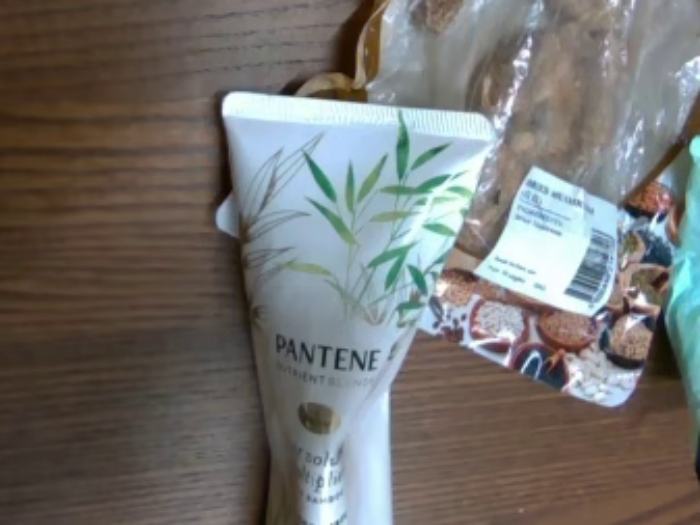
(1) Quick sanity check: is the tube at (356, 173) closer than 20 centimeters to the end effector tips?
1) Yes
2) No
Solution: 1) Yes
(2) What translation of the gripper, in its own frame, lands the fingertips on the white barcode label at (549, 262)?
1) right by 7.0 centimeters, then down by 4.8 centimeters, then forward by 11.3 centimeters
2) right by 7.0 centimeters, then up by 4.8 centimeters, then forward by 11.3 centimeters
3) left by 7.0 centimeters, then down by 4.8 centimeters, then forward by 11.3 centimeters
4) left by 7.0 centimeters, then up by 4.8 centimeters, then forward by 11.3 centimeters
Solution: 1) right by 7.0 centimeters, then down by 4.8 centimeters, then forward by 11.3 centimeters
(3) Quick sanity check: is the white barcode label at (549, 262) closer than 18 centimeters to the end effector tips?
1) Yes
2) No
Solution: 1) Yes
